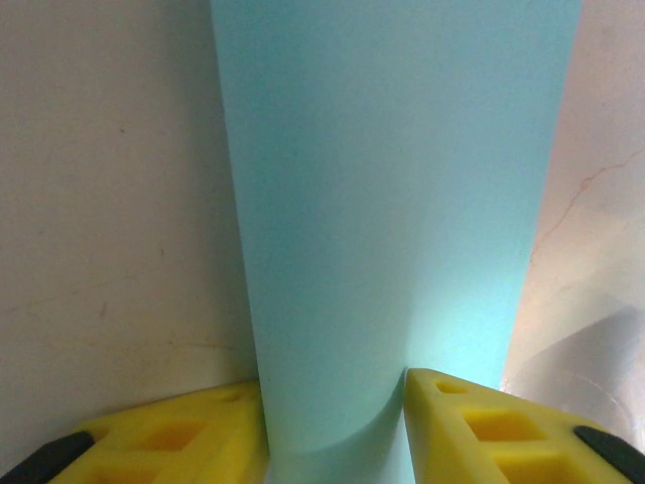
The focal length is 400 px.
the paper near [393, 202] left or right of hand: right
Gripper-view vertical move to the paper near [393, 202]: up
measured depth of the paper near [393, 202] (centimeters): 8.0
